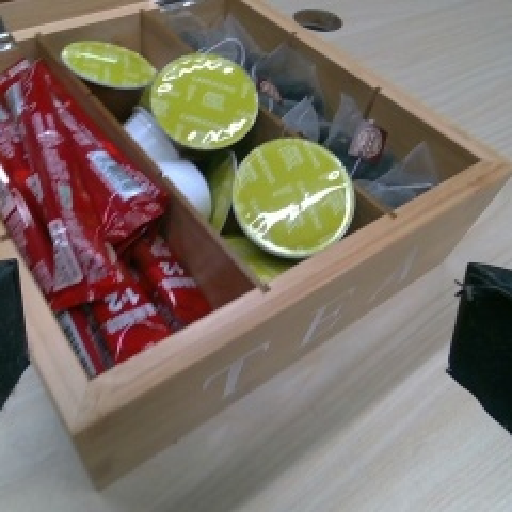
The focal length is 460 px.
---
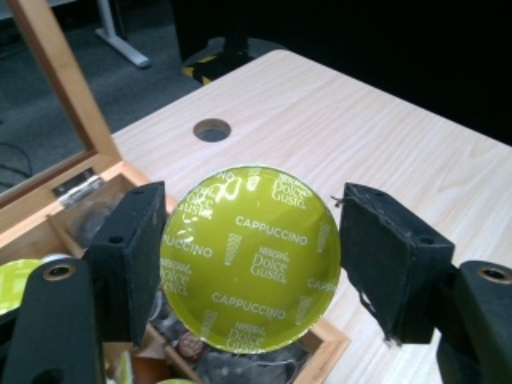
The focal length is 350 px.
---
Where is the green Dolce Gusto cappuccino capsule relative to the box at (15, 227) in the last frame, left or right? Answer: Right
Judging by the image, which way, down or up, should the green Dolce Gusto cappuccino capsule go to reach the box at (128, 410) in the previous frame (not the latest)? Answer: Down
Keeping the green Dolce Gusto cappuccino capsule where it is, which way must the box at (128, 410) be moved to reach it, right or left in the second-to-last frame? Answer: Right
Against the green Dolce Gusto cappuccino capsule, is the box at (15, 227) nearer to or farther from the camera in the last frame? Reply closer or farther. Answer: Farther
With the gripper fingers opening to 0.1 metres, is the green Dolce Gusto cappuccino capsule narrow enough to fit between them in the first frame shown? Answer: Yes
